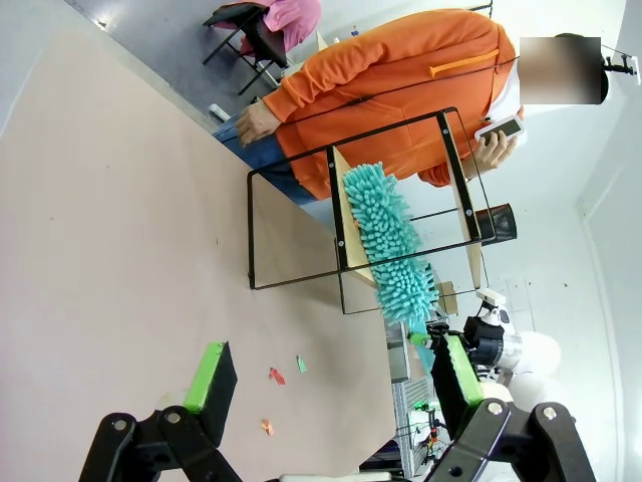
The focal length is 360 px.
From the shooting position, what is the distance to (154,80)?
5.213ft

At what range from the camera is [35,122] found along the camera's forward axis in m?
0.246

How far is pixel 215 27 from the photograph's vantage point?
89.93 inches

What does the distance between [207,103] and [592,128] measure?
3179mm

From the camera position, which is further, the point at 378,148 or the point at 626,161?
the point at 626,161

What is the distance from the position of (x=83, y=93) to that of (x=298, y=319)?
51.1 cm

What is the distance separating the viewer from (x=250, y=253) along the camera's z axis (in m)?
0.564

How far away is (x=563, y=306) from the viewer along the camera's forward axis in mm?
3330

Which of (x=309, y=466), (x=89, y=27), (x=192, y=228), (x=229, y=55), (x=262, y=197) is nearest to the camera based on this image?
(x=192, y=228)

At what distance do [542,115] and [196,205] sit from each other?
9.900 ft

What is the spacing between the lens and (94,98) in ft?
1.062

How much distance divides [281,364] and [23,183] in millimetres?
452

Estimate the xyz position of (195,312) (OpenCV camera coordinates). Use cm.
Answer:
(-16.0, 6.4, 41.3)

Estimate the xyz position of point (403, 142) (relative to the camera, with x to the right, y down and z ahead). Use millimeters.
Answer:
(157, -244, 716)

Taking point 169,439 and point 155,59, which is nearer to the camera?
point 169,439

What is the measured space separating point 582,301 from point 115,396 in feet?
13.719

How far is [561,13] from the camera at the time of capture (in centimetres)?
178.5

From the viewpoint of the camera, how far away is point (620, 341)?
2749mm

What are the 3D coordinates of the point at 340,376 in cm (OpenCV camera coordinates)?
(2.8, 26.1, 78.4)

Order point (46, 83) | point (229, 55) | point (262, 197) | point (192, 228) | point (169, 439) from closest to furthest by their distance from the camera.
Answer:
point (169, 439), point (46, 83), point (192, 228), point (262, 197), point (229, 55)

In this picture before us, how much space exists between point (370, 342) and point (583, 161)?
3286 mm

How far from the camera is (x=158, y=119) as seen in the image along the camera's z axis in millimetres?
426

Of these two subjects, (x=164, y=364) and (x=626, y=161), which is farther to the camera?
(x=626, y=161)
